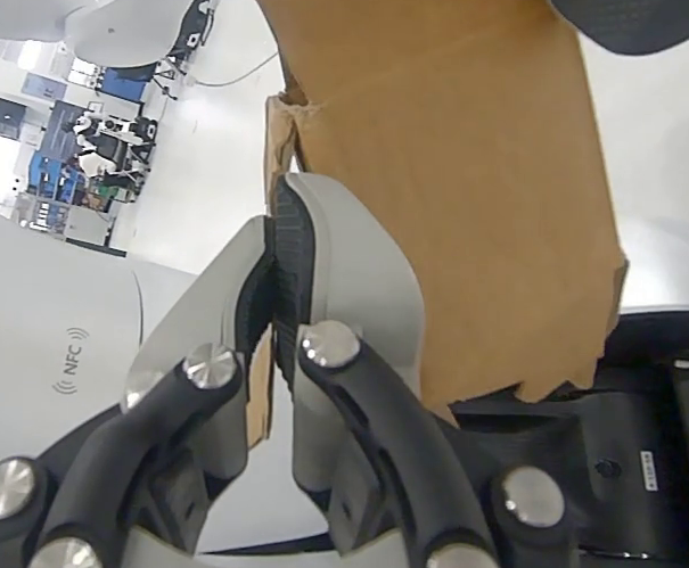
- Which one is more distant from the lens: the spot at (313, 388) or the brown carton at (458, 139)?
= brown carton at (458, 139)
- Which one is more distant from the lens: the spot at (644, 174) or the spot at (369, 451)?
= spot at (644, 174)
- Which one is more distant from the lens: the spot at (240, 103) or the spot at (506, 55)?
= spot at (240, 103)
